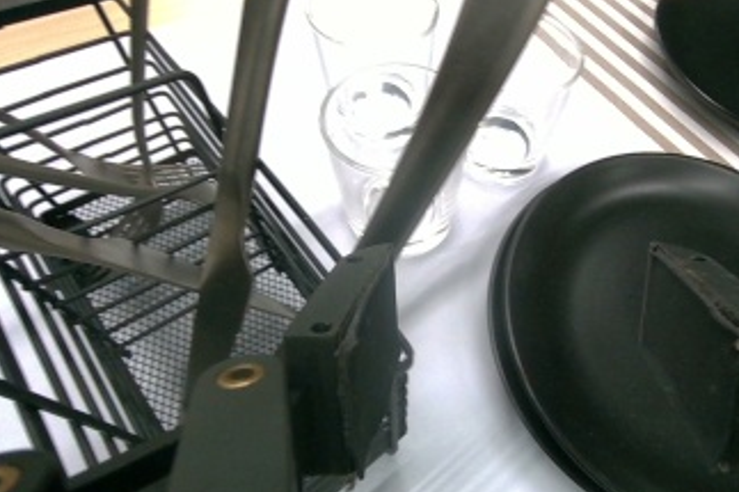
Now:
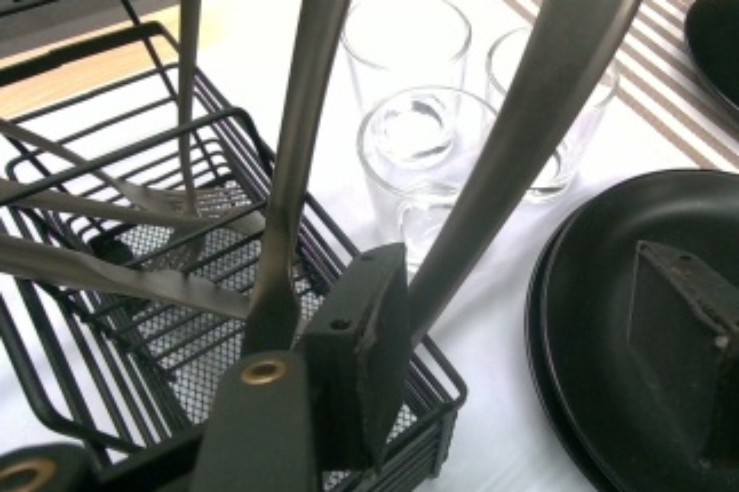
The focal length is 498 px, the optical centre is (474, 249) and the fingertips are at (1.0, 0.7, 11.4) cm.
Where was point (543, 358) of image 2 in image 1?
[505, 336]
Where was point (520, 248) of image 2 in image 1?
[487, 229]
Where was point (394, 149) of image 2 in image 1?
[363, 131]
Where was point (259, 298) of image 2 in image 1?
[212, 268]
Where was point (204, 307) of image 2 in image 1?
[158, 277]
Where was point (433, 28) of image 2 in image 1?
[400, 3]
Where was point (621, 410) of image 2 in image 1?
[580, 387]
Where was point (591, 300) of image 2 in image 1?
[554, 281]
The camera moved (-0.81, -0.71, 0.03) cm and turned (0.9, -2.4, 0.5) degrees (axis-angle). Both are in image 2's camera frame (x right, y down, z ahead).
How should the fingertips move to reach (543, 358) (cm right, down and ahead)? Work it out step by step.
In image 1: (505, 336)
Lens distortion: small
Corrected for the turn = (505, 336) rotated by (-0.9, 2.4, -0.5) degrees = (527, 344)
Disparity in x = 527 - 543 = -16 px
Pixels from centre = 527 - 474 = 53 px
Depth = (focal length * move right - pixels from centre * move ahead) / disparity = (498 * (-0.81) - 53 * 0.03) / (-16) = (-403.38 - 1.59) / (-16) = -404.97 / (-16) = 25.3 cm
Right of the camera = (x - centre x) * depth / focal length = (543 - 474) * 25.3 / 498 = 3.5 cm
Down from the camera = (y - centre y) * depth / focal length = (358 - 249) * 25.3 / 498 = 5.5 cm
From the fingertips = (right, down, depth) - fingertips = (3.5, 5.5, 25.3) - (1.0, 0.7, 11.4) = (2.5, 4.8, 13.9) cm
Is that point where the fingertips would close? no
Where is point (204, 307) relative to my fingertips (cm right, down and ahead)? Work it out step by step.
In image 1: (158, 277)
Lens distortion: small, but the parallax is too slight for a reliable depth
Depth by eye ~ 17.2 cm
Right of the camera = (x - centre x) * depth / focal length = (204 - 474) * 17.2 / 498 = -9.3 cm
Down from the camera = (y - centre y) * depth / focal length = (307 - 249) * 17.2 / 498 = 2.0 cm
From the fingertips = (right, down, depth) - fingertips = (-9.3, 2.0, 17.2) - (1.0, 0.7, 11.4) = (-10.3, 1.3, 5.8) cm
Is that point where the fingertips would close? no
